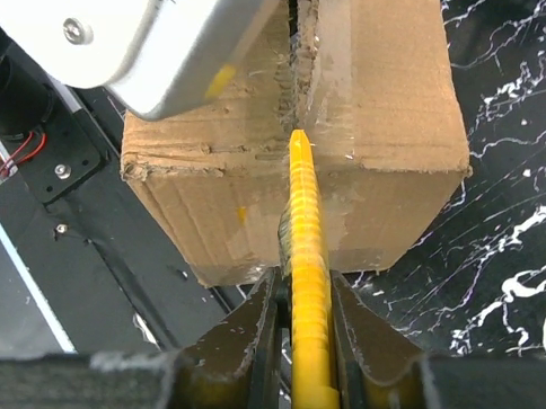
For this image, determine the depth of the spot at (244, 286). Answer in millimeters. About 373 mm.
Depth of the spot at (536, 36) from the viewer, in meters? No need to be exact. About 0.40 m.
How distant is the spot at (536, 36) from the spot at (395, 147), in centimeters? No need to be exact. About 33 cm.
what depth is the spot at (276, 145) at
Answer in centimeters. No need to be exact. About 19 cm.
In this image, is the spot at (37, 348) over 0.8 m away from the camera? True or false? False.
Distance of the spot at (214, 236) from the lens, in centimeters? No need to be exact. About 25 cm.
